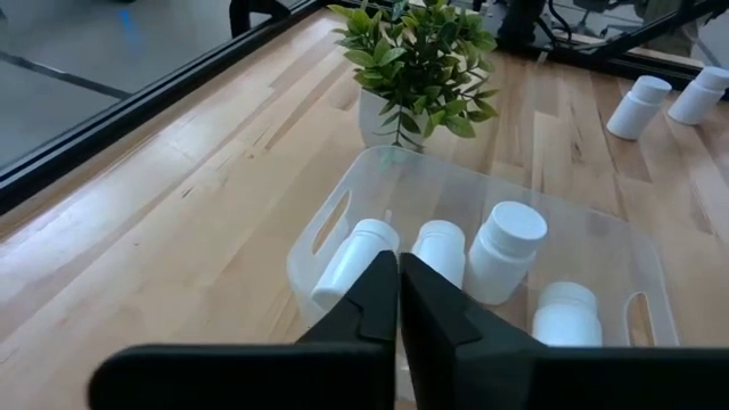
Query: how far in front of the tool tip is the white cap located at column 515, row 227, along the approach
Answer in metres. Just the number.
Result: 0.124
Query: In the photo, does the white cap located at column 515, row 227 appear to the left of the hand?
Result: no
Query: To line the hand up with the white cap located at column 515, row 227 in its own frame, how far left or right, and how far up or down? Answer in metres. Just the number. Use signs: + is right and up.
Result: (0.086, -0.038)
